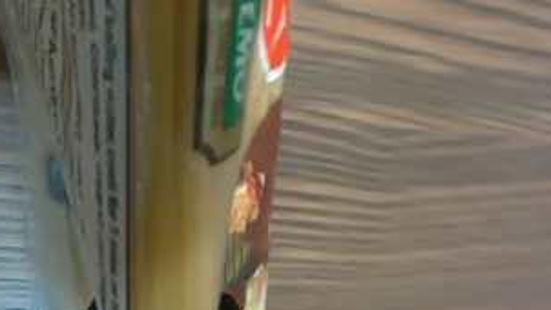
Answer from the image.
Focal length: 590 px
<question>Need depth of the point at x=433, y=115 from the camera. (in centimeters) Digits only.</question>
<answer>18.6</answer>
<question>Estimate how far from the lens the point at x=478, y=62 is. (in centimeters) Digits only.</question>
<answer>18.8</answer>
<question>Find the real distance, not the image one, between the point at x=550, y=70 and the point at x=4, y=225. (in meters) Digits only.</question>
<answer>0.171</answer>
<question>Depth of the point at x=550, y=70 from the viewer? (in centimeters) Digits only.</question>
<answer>20.2</answer>
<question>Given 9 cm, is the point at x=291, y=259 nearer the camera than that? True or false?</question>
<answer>False</answer>
